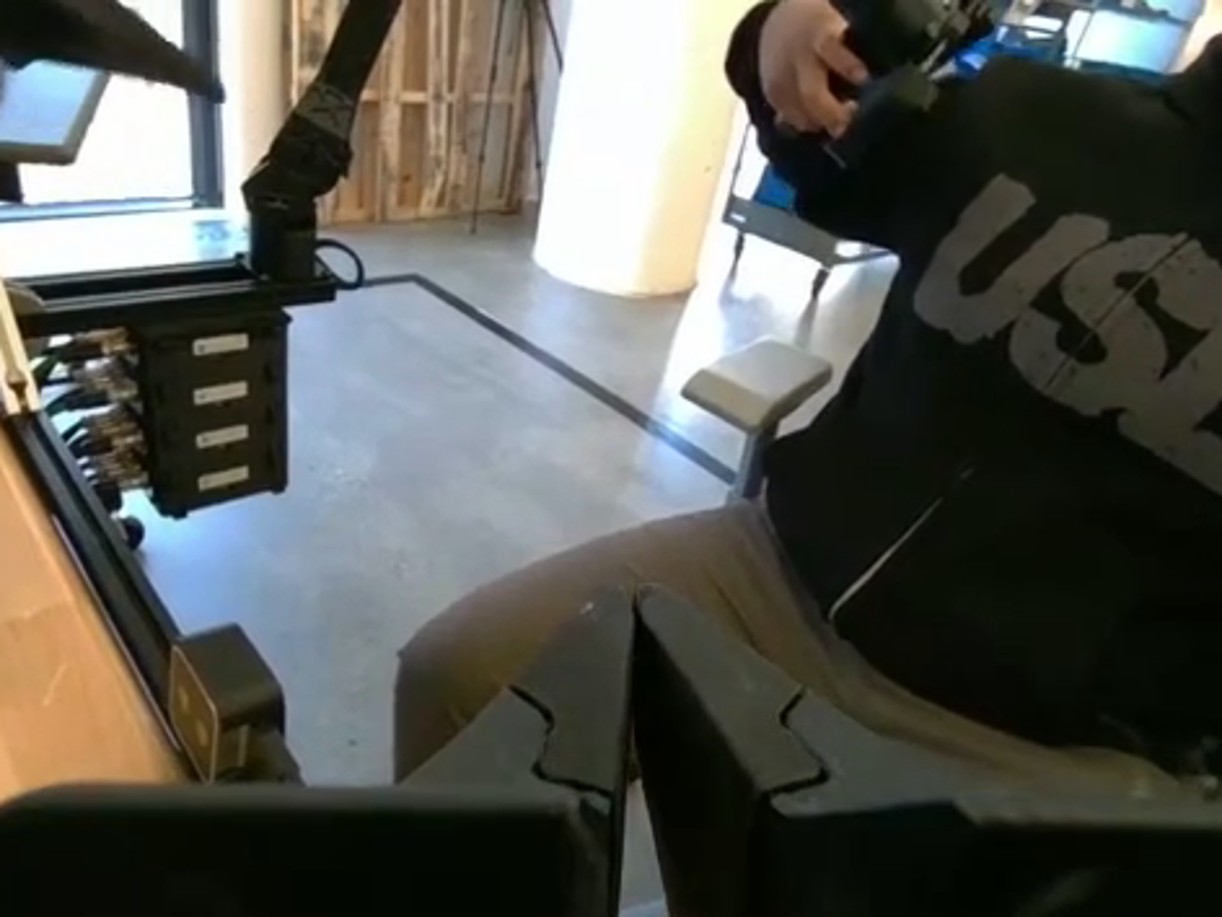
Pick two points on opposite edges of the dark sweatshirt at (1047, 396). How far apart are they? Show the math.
Real size ≈ 51.3 cm
Edge pixels: (1047, 66), (1047, 742)
Size in pixels = 742 - 66 = 676 px
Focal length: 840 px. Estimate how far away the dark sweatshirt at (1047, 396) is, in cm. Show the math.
Distance = focal length * real size / size in pixels = 840 * 51.3 / 676 = 63.7 cm
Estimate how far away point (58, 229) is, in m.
3.002
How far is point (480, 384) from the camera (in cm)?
251.5
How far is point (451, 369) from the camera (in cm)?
257.1
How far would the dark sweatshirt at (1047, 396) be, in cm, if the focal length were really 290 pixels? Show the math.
Distance = focal length * real size / size in pixels = 290 * 51.3 / 676 = 22.0 cm
